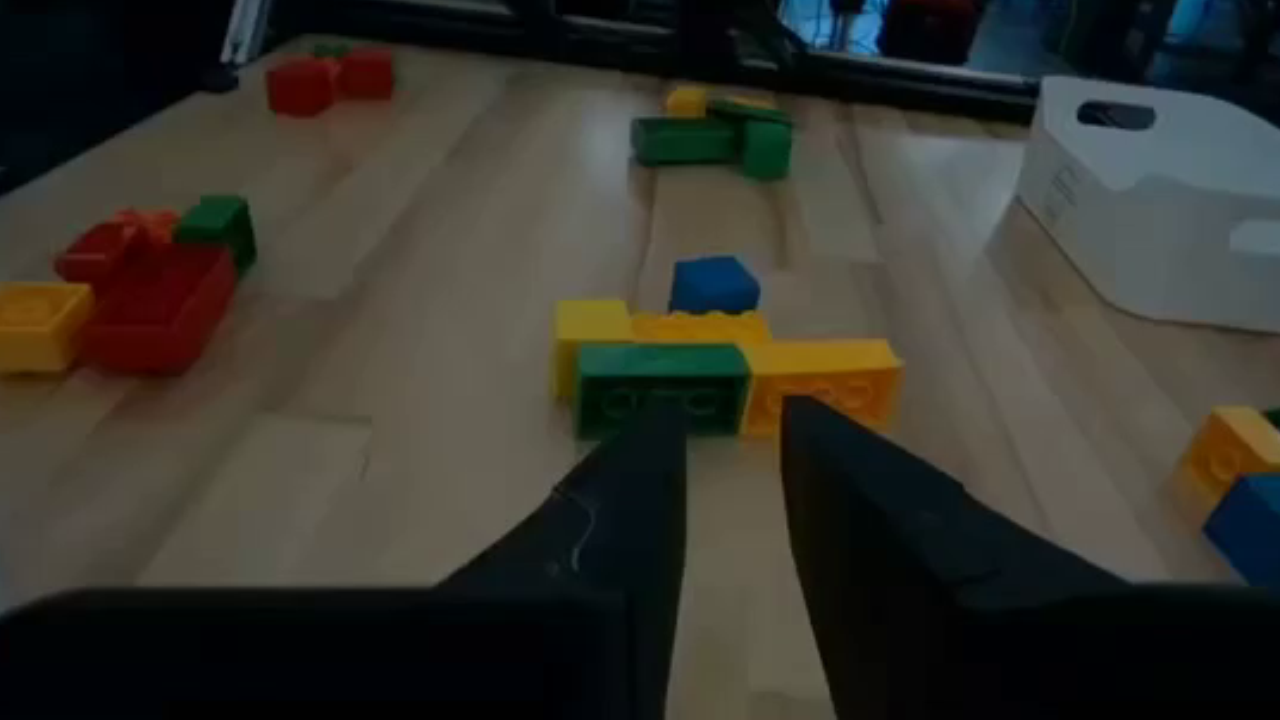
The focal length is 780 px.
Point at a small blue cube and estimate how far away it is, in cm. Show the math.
Pixel: (713, 280)
Edge pixels: (673, 284), (756, 284)
Size in the image = 756 - 673 = 83 px
Physical size ≈ 3.8 cm
Distance from the camera = focal length · physical size / size in the image = 780 · 3.8 / 83 = 35.7 cm
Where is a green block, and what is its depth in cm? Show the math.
Pixel: (628, 373)
Edge pixels: (575, 390), (744, 390)
Size in the image = 744 - 575 = 169 px
Physical size ≈ 6.3 cm
Distance from the camera = focal length · physical size / size in the image = 780 · 6.3 / 169 = 29.1 cm
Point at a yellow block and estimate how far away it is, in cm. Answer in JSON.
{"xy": [15, 334], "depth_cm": 27.5}
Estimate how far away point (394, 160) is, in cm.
48.6
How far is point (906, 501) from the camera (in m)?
0.07
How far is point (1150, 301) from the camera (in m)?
0.42
